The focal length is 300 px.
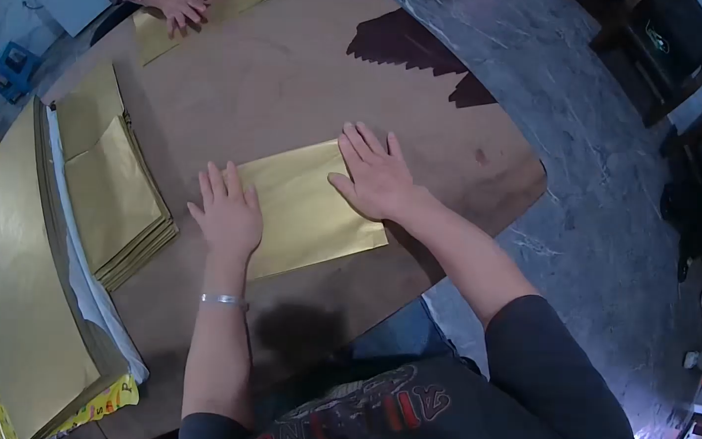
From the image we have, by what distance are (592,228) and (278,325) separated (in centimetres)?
117.2

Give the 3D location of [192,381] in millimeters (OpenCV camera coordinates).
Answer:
(-175, 183, 271)

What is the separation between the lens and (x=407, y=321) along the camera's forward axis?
446 millimetres

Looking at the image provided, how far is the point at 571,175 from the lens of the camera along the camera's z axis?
98.2cm

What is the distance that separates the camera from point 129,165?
0.41m

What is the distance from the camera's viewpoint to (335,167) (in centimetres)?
43.8

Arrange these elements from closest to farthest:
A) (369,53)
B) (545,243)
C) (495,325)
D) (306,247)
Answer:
(495,325) → (306,247) → (369,53) → (545,243)

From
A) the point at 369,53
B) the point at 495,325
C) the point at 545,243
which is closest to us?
the point at 495,325

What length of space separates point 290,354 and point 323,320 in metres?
0.07

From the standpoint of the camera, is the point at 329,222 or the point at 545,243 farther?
the point at 545,243

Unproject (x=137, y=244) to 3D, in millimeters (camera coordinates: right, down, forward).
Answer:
(-325, 37, 379)

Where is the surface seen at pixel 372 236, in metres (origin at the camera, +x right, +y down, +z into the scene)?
(0.030, 0.023, 0.418)

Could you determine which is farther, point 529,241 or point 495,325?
point 529,241

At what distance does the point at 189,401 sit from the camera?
261 millimetres

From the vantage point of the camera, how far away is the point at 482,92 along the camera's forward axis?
488 millimetres

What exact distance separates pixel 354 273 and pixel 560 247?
919 millimetres

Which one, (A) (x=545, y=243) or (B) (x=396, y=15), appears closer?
(B) (x=396, y=15)

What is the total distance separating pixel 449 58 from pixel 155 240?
0.60m

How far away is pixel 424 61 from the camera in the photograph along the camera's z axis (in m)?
0.49

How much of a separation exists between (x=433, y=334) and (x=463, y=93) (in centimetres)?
41.6

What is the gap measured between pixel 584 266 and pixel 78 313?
55.58 inches

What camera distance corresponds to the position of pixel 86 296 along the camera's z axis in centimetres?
32.5

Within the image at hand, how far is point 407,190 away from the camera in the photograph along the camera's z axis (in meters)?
0.40
